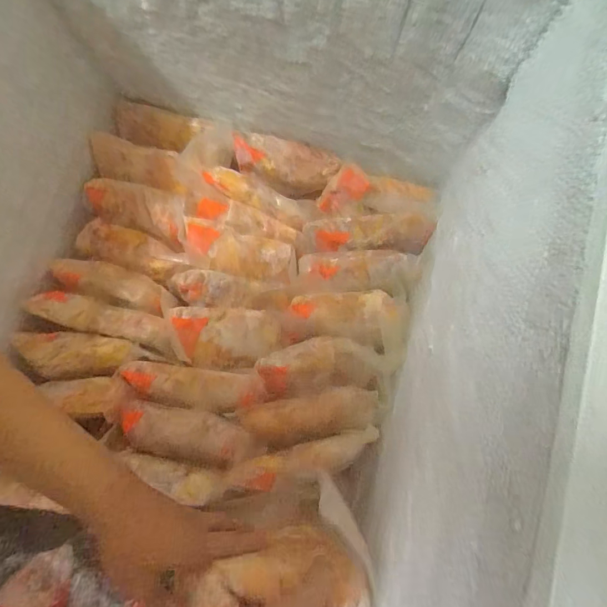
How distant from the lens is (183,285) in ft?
1.852

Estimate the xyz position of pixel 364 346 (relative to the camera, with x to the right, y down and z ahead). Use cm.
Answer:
(8.4, 5.9, 52.5)

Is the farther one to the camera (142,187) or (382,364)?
(142,187)

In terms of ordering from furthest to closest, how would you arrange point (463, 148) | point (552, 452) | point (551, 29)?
point (463, 148)
point (551, 29)
point (552, 452)

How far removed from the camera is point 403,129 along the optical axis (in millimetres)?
495

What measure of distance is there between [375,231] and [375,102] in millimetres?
169

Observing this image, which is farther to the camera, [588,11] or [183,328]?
[183,328]

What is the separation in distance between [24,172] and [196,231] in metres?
0.230

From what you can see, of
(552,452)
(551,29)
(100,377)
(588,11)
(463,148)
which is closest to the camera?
(552,452)

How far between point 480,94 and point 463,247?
163mm

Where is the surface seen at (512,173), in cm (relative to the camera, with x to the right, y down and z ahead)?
(16.9, -10.5, 30.8)

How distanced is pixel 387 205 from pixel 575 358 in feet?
1.372

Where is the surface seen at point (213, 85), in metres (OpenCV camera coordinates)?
(-0.123, -0.299, 0.523)

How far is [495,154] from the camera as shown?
35.7 centimetres

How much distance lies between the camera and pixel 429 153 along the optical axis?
0.519 meters

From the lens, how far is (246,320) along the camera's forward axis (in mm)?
534

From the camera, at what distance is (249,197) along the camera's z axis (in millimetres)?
568

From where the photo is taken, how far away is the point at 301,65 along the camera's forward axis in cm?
43.7

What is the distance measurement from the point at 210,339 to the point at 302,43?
371 millimetres

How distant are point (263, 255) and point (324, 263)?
0.090 m

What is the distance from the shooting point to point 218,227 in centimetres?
57.4

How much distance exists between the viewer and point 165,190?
59.4cm

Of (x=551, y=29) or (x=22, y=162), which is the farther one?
(x=22, y=162)
